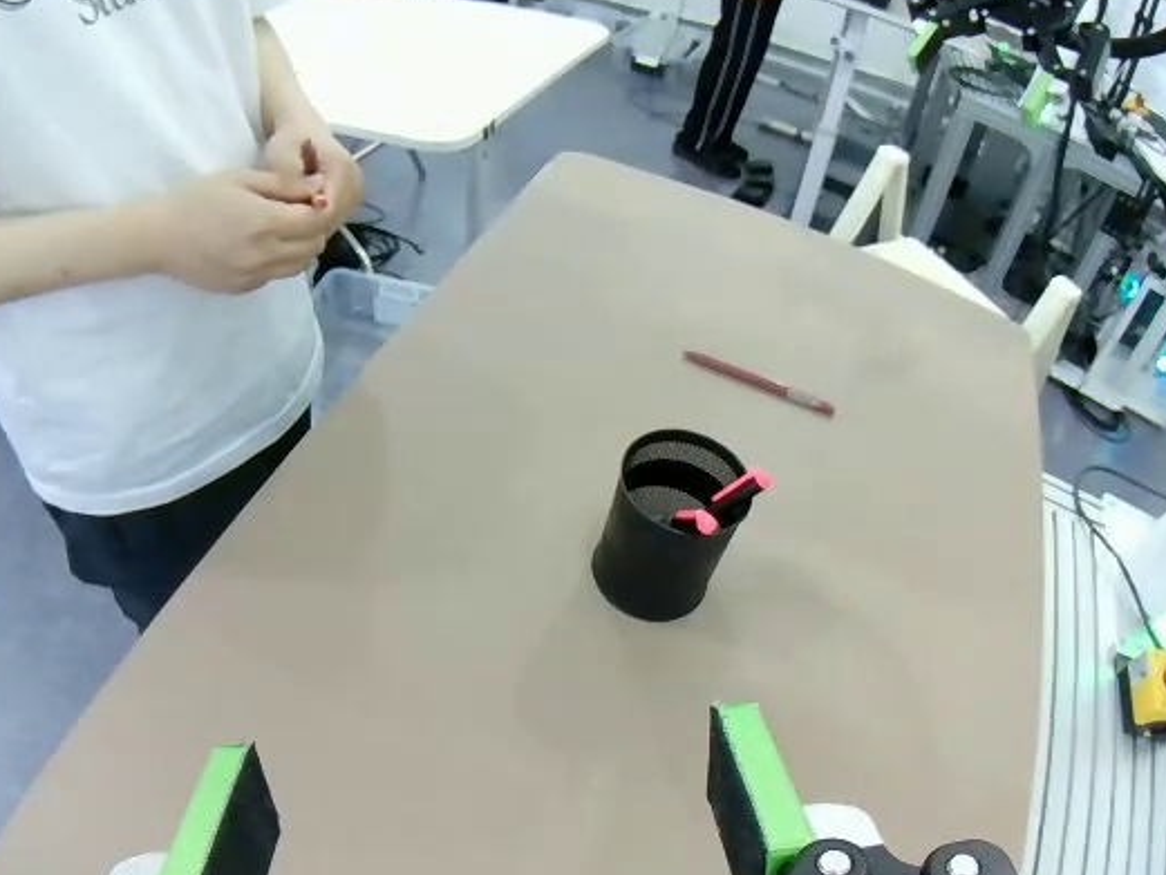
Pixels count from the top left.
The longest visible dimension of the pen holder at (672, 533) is 4.9 in.
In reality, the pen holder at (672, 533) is 2.9 in wide.
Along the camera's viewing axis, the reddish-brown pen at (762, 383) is 26.6 in out.
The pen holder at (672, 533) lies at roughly 18.2 in from the camera.
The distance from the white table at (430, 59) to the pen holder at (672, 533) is 37.8 in.
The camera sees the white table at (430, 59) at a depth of 42.9 in.
